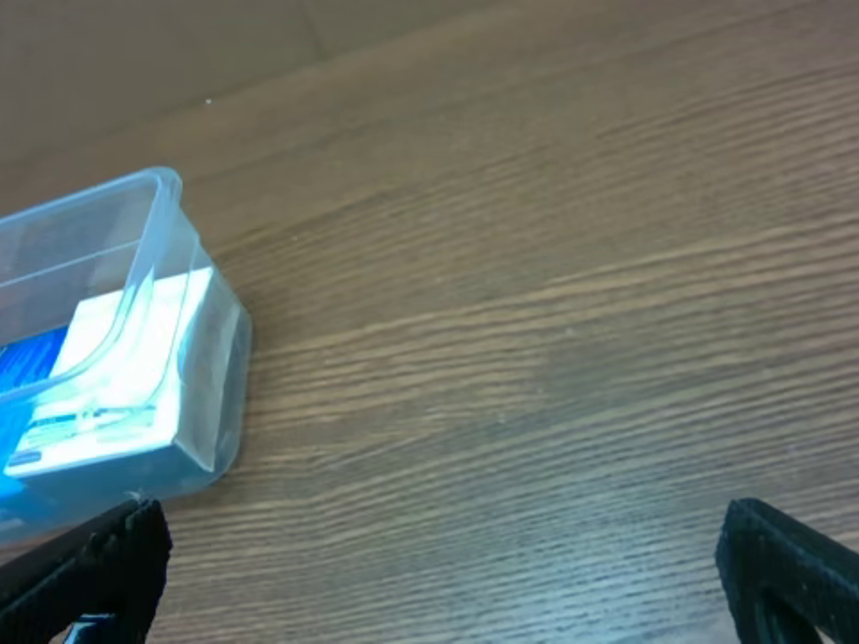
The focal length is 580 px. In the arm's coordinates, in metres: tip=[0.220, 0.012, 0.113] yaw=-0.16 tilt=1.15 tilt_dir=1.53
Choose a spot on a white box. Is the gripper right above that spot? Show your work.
White box: pixel (119, 387)
Spot straight below the gripper: below the image
Error right in the image ≈ -0.173 m
Error up in the image ≈ 0.112 m
Image right, in the arm's axes = (cos(yaw), sin(yaw)) = (cos(-0.16), sin(-0.16)) = (0.987, -0.159)
Image up, in the arm's axes = (-sin(yaw), cos(yaw)) = (0.159, 0.987)
Move = error right · image right + error up · image up = -0.173 · (0.987, -0.159) + 0.112 · (0.159, 0.987) = (-0.153, 0.138) m
Target = tip + move = (0.220, 0.012) + (-0.153, 0.138) = (0.067, 0.150) m
Length of the move = √((-0.153)² + 0.138²) = 0.206 m
Lined up (within 0.02 m)? 0.206 ≥ 0.02, so no
